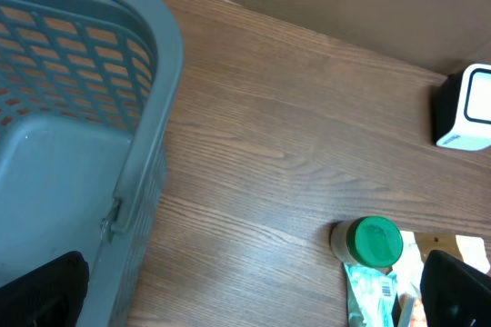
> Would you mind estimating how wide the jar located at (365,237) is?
about 60 mm
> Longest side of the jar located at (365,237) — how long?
about 97 mm
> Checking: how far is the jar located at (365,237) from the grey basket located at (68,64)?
about 391 mm
